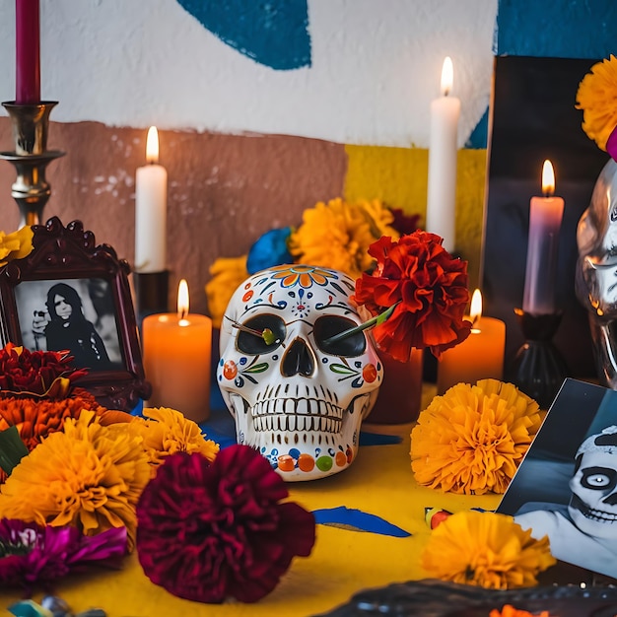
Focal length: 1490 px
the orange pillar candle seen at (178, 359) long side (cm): 9
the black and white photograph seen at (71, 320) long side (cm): 8
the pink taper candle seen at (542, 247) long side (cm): 11
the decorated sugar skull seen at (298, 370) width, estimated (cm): 10
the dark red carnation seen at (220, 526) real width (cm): 8
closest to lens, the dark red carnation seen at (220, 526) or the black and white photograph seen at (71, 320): dark red carnation
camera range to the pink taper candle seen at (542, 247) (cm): 105
